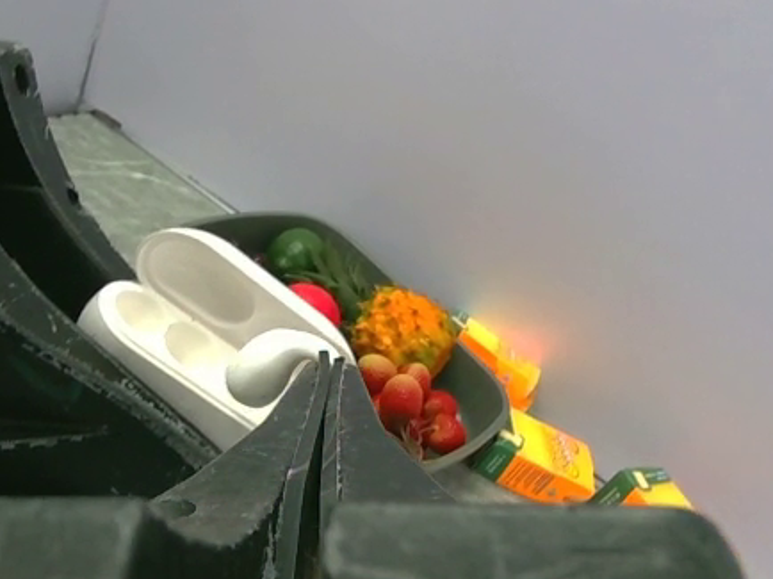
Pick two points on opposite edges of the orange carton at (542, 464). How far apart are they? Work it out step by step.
True span ≈ 11.4 cm
Endpoints: (495, 440), (594, 490)
Apparent span = sqrt((594 - 495)^2 + (490 - 440)^2) = 111 px
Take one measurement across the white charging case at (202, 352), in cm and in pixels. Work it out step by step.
True span ≈ 4.0 cm
Endpoints: (164, 397), (270, 275)
Apparent span = sqrt((270 - 164)^2 + (397 - 275)^2) = 162 px
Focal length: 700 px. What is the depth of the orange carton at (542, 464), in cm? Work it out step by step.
Depth = focal length * true span / apparent span = 700 * 11.4 / 111 = 71.9 cm
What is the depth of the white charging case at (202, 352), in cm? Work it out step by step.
Depth = focal length * true span / apparent span = 700 * 4.0 / 162 = 17.3 cm
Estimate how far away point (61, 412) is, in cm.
15.5
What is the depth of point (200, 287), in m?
0.176
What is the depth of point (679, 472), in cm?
78.3
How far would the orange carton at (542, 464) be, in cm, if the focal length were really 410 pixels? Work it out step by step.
Depth = focal length * true span / apparent span = 410 * 11.4 / 111 = 42.1 cm
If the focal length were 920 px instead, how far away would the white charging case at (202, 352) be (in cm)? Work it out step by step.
Depth = focal length * true span / apparent span = 920 * 4.0 / 162 = 22.7 cm
